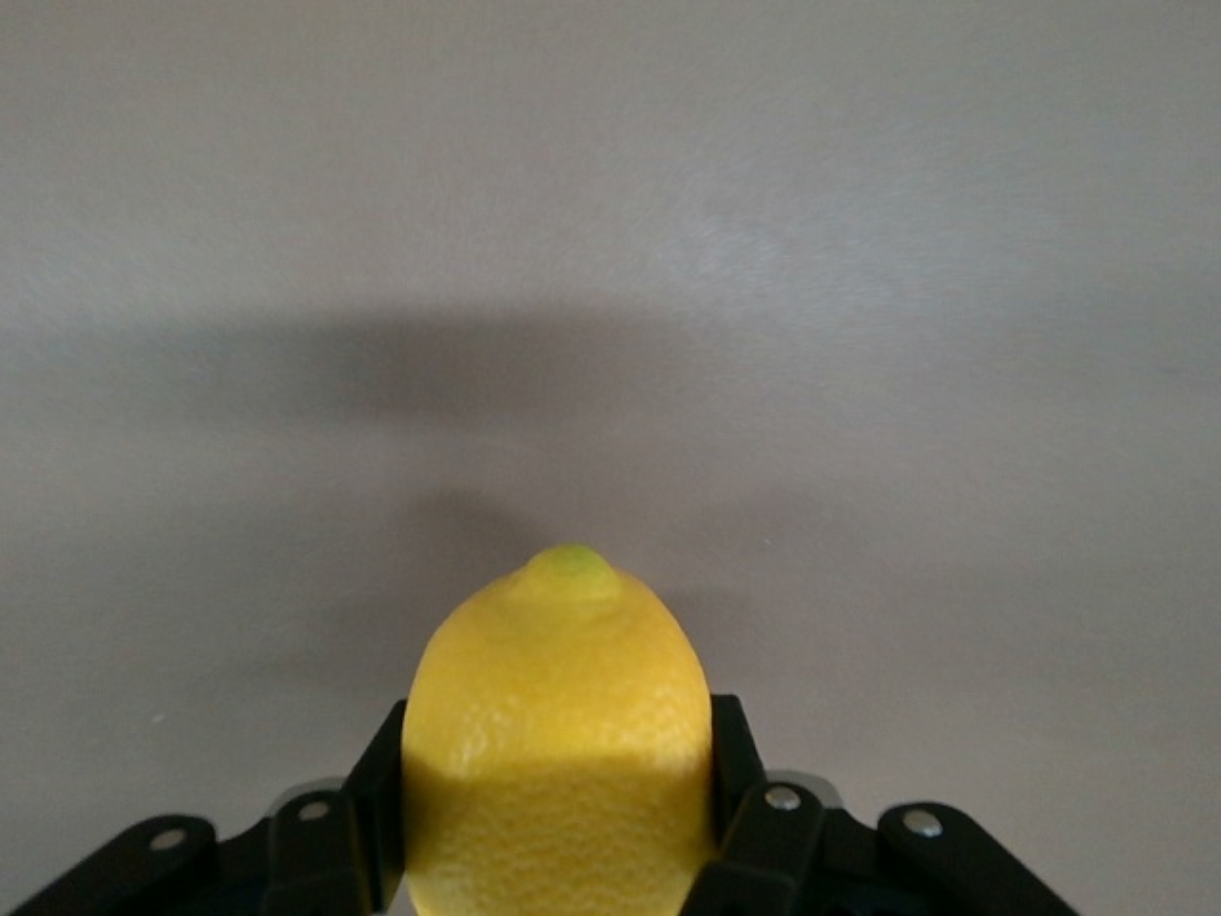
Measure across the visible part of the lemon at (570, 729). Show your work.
Real size ≈ 5.5 cm
Endpoints: (403, 729), (710, 729)
Size in pixels = 710 - 403 = 307 px
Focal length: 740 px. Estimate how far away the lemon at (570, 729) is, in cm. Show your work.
Distance from the camera = focal length · real size / size in pixels = 740 · 5.5 / 307 = 13.3 cm
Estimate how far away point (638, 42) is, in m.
0.188
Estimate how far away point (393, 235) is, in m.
0.198
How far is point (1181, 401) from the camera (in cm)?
20.4
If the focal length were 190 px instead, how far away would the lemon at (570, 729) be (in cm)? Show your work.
Distance from the camera = focal length · real size / size in pixels = 190 · 5.5 / 307 = 3.4 cm
